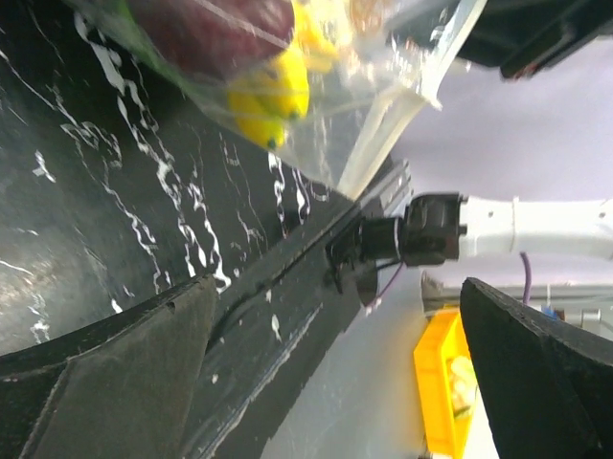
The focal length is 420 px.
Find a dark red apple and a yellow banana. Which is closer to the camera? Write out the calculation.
Dark red apple: pixel (215, 37), depth ≈ 18.9 cm
Yellow banana: pixel (261, 126), depth ≈ 24.4 cm
Depths: 18.9 < 24.4
Closer to the camera: dark red apple
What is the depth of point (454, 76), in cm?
73.6
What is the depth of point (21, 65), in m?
0.218
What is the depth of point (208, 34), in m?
0.187
